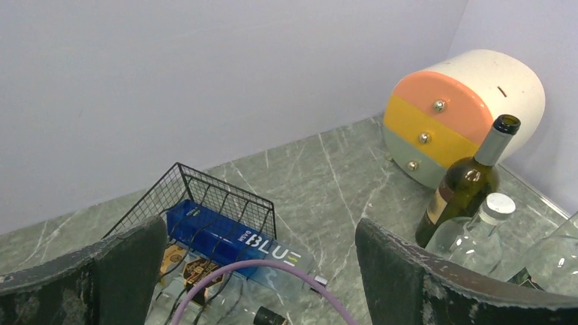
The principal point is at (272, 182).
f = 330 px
<question>Tell me where the dark wine bottle is, measured from the fingertips: x, y, z in inches, camera axes x right, y down, z forward.</question>
<answer>(11.6, -0.7, 12.8)</answer>
